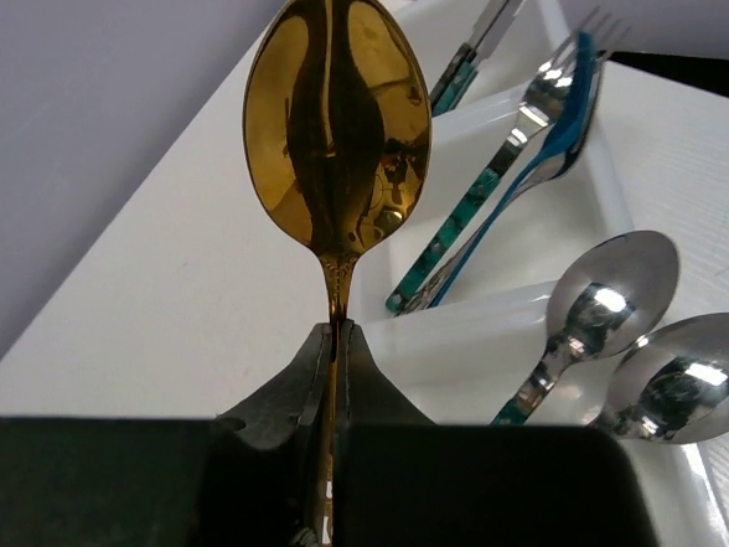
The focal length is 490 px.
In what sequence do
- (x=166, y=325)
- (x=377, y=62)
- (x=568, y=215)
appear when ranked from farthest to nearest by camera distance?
(x=166, y=325)
(x=568, y=215)
(x=377, y=62)

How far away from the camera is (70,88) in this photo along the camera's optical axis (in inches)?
20.49

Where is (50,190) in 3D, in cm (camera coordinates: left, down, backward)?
(36.7, -9.7, -56.0)

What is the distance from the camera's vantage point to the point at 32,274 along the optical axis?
0.598 m

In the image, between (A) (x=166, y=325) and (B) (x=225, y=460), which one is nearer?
(B) (x=225, y=460)

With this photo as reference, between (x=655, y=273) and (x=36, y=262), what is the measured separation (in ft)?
2.159

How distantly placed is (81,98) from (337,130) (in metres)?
0.544

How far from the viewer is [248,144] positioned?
115mm

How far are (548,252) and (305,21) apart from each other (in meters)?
0.249

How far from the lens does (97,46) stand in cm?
51.5

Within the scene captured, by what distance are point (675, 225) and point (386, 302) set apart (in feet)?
0.593

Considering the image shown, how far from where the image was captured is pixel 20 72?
488mm

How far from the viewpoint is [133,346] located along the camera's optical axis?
0.479 metres

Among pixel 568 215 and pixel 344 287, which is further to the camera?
pixel 568 215

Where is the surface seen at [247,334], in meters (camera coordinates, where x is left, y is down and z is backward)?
(0.100, 0.052, -0.412)

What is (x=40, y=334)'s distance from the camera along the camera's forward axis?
57.4cm

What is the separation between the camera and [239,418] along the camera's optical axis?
77 mm

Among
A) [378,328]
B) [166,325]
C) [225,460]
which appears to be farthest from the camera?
[166,325]

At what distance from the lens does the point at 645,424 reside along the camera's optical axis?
7.40 inches

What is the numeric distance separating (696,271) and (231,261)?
1.187 feet

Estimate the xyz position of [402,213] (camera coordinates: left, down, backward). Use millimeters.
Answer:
(-9, -15, -121)

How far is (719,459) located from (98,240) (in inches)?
24.64

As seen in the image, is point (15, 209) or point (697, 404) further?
point (15, 209)
